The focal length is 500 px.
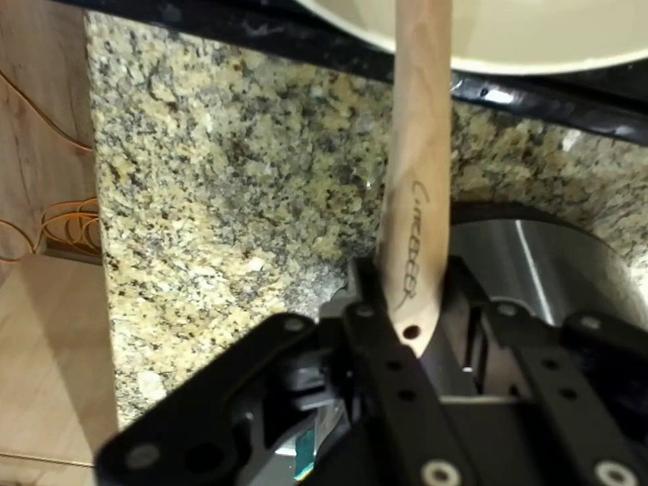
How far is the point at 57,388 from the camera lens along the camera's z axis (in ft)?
4.045

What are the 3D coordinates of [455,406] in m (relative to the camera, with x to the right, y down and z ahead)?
(0.025, 0.032, 0.096)

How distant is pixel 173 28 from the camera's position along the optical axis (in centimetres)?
23.5

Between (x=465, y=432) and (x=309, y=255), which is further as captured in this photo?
(x=309, y=255)

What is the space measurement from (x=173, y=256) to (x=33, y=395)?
1.033m

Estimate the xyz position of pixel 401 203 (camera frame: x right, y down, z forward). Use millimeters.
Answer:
(25, -13, 160)

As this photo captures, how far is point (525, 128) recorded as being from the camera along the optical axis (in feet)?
1.095

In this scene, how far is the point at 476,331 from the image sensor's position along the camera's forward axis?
0.135 meters

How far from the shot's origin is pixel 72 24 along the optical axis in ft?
3.731

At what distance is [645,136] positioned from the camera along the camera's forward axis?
0.873 ft

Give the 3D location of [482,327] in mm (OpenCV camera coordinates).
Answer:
(41, 22, 128)

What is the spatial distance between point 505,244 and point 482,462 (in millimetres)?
257

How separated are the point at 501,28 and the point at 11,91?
1.394 meters

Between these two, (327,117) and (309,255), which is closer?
(327,117)

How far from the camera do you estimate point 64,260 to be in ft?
5.107

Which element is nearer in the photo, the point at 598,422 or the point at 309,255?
the point at 598,422

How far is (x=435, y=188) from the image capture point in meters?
0.160

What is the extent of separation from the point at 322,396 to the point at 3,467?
1270mm

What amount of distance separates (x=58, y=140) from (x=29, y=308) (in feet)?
1.560

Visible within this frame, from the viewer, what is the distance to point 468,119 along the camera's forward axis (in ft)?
1.084

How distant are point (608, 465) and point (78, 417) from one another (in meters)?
1.346

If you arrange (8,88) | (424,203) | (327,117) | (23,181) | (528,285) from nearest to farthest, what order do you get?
(424,203) → (528,285) → (327,117) → (8,88) → (23,181)

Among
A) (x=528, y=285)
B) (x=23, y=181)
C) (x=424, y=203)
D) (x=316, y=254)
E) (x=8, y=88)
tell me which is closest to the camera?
(x=424, y=203)
